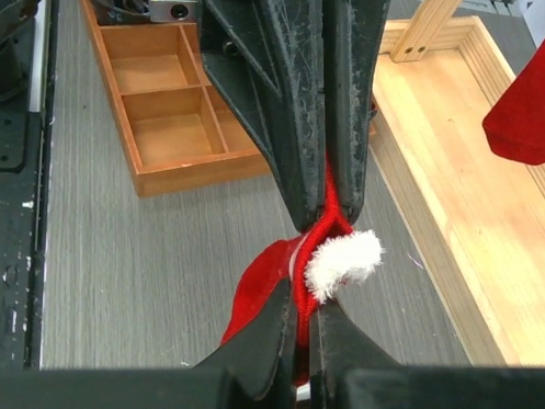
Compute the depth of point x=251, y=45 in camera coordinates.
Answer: 14.8 centimetres
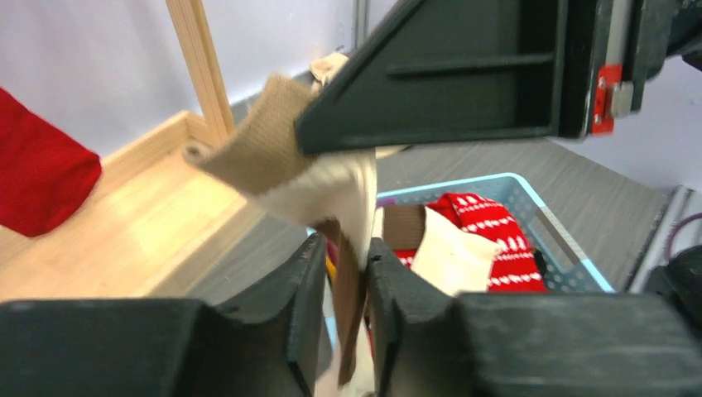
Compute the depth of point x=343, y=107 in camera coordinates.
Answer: 11.1 centimetres
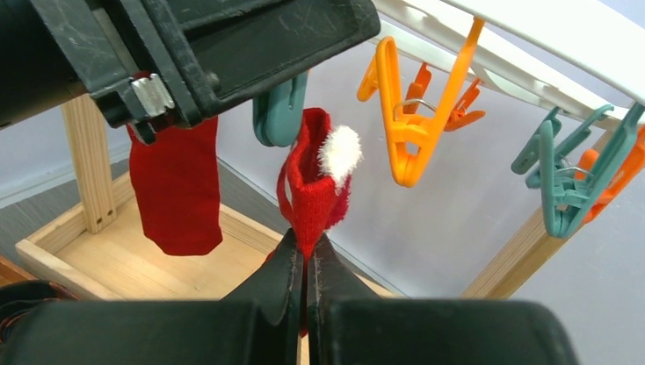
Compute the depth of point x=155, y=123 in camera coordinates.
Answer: 10.2 centimetres
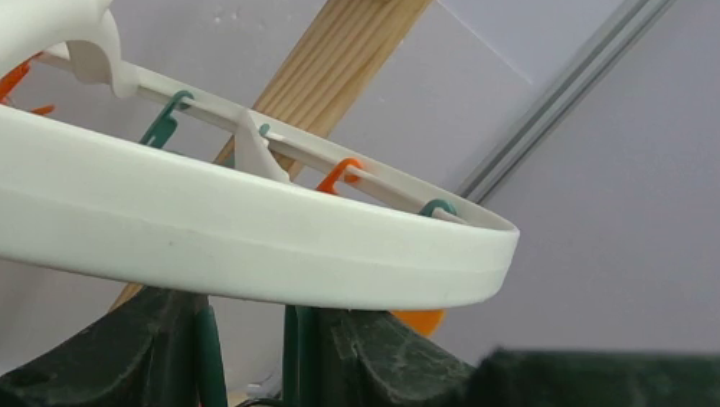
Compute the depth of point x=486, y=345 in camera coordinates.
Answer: 80.9 centimetres
